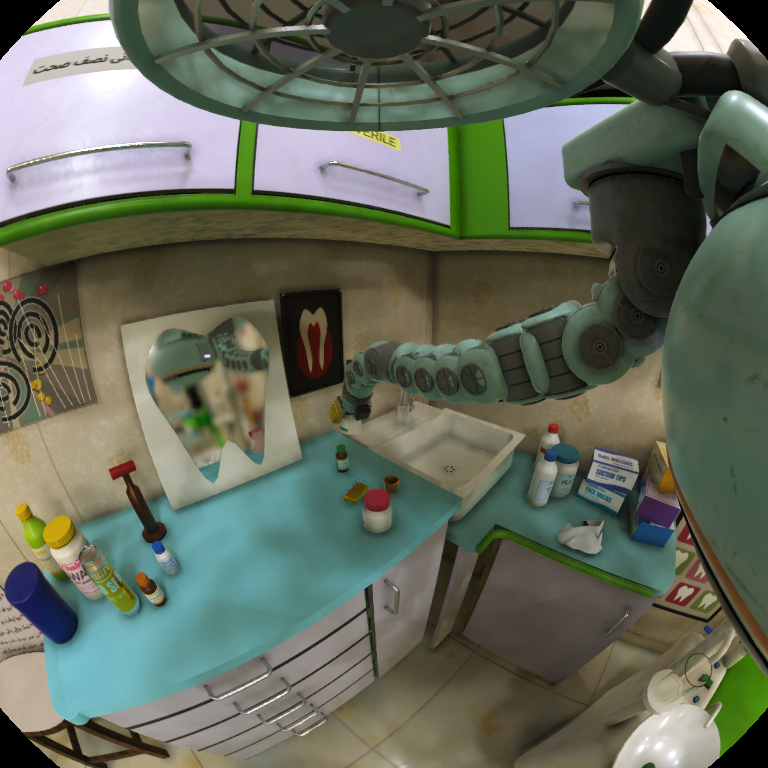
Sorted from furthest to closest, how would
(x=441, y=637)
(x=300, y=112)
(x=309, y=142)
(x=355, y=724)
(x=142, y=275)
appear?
(x=441, y=637), (x=355, y=724), (x=142, y=275), (x=309, y=142), (x=300, y=112)

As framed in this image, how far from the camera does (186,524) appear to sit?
503 mm

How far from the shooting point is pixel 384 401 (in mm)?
1081

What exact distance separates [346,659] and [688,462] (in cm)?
81.6

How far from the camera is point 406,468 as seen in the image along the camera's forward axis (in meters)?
0.77

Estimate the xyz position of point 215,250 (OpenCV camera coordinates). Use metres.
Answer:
(-0.374, -0.296, 0.555)

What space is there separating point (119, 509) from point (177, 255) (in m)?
0.61

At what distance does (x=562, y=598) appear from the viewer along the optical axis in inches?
23.12

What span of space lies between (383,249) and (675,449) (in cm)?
94.5

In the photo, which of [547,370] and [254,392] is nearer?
[547,370]

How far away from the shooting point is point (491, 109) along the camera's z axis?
0.438ft

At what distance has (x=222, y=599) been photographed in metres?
0.36

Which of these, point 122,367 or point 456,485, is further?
point 456,485

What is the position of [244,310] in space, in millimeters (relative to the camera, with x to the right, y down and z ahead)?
(-321, -169, 633)

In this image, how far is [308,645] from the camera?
1.326ft

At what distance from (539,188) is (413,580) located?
0.95m

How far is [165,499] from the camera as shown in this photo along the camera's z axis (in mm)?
562

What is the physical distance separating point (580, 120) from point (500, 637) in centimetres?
154.8

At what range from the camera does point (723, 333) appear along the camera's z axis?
0.05m

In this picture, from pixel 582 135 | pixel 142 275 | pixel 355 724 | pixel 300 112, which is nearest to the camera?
pixel 300 112

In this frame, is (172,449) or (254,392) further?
(254,392)

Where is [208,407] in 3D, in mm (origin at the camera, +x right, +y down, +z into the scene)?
(-387, 52, 590)

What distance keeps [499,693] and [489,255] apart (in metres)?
1.67
